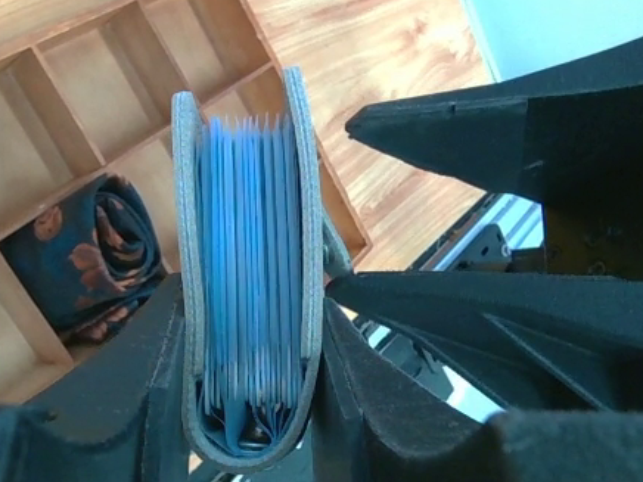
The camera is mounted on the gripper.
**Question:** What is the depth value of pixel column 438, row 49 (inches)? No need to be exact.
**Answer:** 28 in

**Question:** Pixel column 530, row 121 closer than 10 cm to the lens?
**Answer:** No

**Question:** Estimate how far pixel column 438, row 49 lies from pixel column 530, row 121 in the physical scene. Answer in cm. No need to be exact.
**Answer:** 58 cm

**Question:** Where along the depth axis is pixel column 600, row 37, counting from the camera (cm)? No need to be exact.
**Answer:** 79 cm

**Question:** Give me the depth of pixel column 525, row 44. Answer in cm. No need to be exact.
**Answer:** 85 cm

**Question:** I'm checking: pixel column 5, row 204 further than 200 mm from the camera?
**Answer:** Yes

